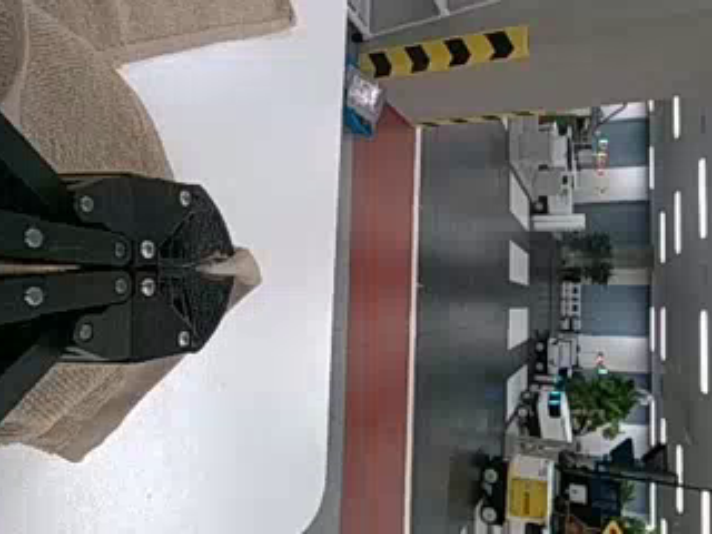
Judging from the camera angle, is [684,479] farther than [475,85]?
Yes

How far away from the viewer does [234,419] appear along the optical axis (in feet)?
1.256

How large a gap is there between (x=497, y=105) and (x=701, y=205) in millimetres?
6593

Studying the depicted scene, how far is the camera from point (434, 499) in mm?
3547

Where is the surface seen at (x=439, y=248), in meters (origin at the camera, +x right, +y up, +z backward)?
(0.644, 0.145, -3.670)

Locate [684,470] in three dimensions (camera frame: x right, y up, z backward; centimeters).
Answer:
(612.9, -381.2, -849.9)

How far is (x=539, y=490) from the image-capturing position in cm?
450.5

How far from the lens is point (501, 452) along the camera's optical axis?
587.3 centimetres

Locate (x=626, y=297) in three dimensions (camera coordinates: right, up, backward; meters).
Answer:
(8.056, -0.898, -13.745)

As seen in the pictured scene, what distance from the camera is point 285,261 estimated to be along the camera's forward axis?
17.38 inches

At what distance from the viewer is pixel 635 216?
13374 mm

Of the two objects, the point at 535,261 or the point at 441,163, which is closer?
the point at 441,163

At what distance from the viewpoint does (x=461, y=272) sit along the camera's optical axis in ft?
13.961

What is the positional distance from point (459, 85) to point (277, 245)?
2224 mm

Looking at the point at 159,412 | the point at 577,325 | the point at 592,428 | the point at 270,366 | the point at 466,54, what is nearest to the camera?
the point at 159,412

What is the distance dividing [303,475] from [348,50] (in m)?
2.142

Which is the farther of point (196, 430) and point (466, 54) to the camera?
point (466, 54)

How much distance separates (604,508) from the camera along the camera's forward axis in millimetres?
11413

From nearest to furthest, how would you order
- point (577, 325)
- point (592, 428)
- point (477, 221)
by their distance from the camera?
point (477, 221), point (592, 428), point (577, 325)

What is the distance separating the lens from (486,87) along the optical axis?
93.47 inches

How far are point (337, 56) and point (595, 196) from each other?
1516.3cm

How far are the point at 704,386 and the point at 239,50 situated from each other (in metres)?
8.904

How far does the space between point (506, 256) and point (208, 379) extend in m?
6.141
